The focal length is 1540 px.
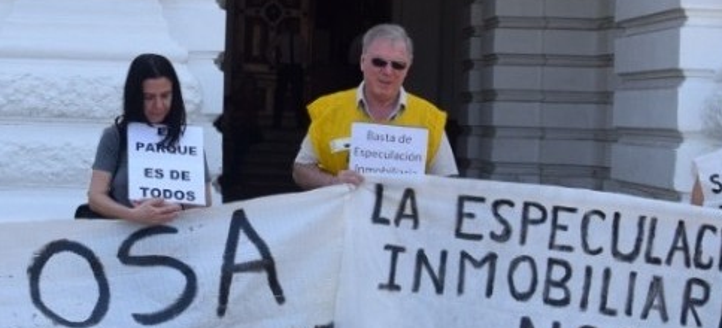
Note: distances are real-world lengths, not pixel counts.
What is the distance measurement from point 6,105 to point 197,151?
374 centimetres

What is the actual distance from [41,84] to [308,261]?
388 centimetres

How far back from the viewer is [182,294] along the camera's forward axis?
5.89m

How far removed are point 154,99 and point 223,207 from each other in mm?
496

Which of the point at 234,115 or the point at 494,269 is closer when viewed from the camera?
the point at 494,269

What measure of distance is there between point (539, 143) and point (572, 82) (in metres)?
0.66

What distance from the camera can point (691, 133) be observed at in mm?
9855

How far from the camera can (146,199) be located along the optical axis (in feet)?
19.3

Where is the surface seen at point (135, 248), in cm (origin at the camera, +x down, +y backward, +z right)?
(32, -588, -86)

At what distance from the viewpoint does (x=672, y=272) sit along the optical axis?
237 inches

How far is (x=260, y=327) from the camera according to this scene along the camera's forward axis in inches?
234

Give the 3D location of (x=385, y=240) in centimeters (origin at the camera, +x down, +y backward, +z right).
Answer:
(30, -606, 9)

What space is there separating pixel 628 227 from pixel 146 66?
1960mm

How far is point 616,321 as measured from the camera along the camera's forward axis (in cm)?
603

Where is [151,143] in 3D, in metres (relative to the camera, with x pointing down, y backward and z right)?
(-0.08, -5.93, -0.81)

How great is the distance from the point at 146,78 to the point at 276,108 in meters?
14.6

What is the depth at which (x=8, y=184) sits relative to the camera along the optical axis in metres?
9.30

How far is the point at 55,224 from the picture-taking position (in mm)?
5748

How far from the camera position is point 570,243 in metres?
6.06
